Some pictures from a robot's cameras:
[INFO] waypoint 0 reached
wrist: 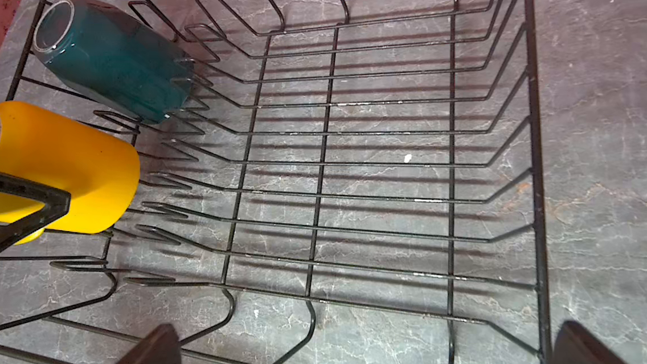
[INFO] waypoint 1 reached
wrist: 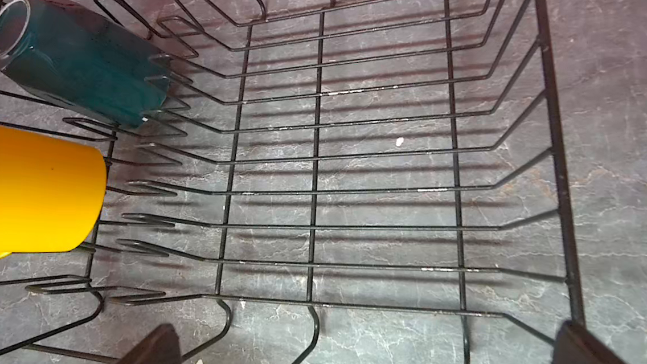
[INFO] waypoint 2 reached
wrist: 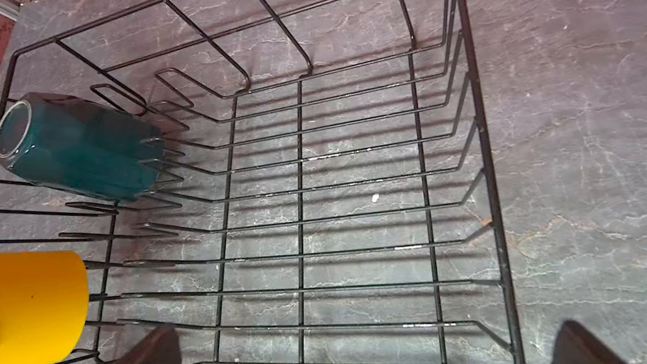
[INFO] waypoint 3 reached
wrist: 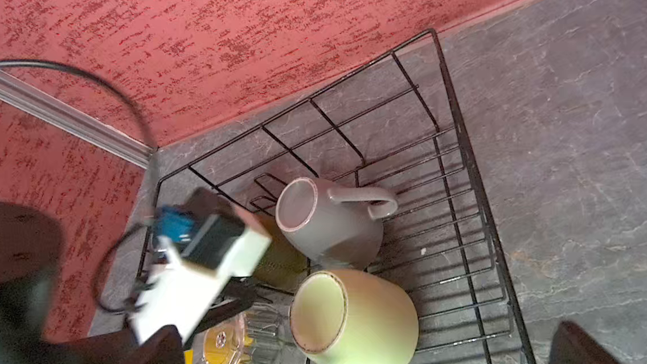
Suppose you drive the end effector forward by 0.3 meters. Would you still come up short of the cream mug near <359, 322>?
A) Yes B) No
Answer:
B)
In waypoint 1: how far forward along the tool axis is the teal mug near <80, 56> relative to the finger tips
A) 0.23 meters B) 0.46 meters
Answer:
A)
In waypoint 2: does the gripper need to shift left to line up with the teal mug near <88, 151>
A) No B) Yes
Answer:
B)
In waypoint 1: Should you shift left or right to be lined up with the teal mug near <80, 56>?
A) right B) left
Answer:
B)
